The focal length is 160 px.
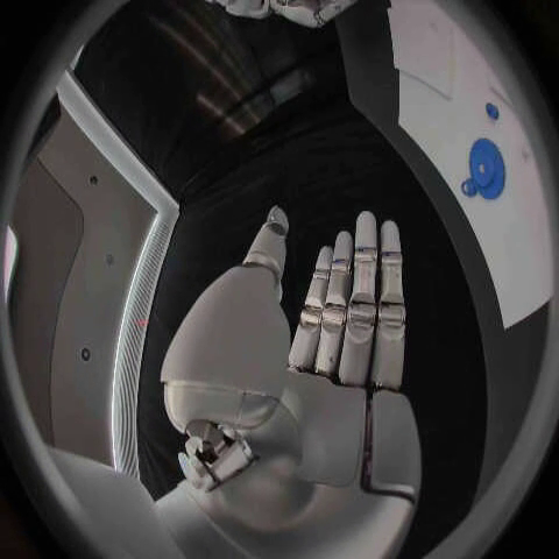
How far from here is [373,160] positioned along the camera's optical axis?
736 millimetres

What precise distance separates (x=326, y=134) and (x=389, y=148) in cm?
44.1

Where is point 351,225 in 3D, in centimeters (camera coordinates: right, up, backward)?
(31.6, 20.3, -68.1)

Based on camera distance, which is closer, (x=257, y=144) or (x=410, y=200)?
(x=410, y=200)

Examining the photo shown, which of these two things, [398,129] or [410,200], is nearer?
[398,129]

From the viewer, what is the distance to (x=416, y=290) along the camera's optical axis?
1.403ft

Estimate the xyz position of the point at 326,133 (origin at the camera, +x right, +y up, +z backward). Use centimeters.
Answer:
(31.3, 84.0, -93.0)

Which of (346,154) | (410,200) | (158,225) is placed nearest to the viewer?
(410,200)

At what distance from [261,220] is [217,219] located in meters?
0.40

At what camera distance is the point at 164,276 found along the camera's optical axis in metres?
1.16

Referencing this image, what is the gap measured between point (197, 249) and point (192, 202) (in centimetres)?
55.7

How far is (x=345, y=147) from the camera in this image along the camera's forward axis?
0.84 meters

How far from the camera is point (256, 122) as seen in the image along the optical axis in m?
0.94

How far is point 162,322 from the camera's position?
1008 mm

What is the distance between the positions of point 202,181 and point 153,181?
1.518 ft

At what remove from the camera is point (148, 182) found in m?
0.99

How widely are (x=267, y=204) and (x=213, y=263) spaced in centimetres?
44.1

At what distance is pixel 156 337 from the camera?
99.4 centimetres

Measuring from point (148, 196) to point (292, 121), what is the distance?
1309 mm

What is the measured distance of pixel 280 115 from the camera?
91.8 cm

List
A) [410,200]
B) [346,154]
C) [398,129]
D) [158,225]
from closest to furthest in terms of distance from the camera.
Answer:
1. [398,129]
2. [410,200]
3. [346,154]
4. [158,225]

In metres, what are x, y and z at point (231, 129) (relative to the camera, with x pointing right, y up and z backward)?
(-0.382, 0.890, -0.943)

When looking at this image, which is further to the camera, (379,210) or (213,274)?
(213,274)
